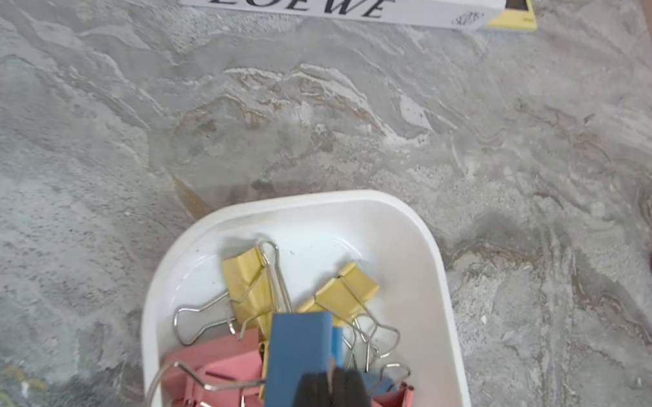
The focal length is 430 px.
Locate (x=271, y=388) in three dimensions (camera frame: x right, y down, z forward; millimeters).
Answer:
(-11, 36, 98)

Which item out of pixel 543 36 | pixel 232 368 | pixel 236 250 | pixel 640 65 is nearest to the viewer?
pixel 232 368

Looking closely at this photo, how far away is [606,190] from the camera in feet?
1.45

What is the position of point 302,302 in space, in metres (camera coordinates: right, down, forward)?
(-0.014, 0.056, 0.281)

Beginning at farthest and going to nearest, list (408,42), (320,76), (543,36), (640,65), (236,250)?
1. (640,65)
2. (543,36)
3. (408,42)
4. (320,76)
5. (236,250)

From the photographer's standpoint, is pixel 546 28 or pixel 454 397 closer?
pixel 454 397

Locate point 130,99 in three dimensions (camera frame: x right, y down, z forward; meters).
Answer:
(-0.115, -0.058, 0.251)

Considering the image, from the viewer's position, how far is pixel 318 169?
11.76 inches

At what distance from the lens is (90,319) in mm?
233

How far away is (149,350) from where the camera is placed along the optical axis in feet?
0.61

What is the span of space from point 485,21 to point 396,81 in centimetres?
10.7

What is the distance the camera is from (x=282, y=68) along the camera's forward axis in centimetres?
29.5

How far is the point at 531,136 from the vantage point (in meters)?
0.40

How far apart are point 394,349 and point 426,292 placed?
0.05m

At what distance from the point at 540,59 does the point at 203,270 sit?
1.233 feet

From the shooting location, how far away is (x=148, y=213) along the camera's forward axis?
0.819ft

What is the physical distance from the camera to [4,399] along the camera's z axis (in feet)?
0.71

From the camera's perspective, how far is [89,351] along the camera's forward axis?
0.762ft

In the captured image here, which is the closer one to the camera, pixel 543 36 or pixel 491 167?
pixel 491 167

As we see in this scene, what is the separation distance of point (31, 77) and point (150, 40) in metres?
0.07

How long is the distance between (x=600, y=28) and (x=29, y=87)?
55.8 centimetres

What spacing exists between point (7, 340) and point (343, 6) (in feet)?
0.88
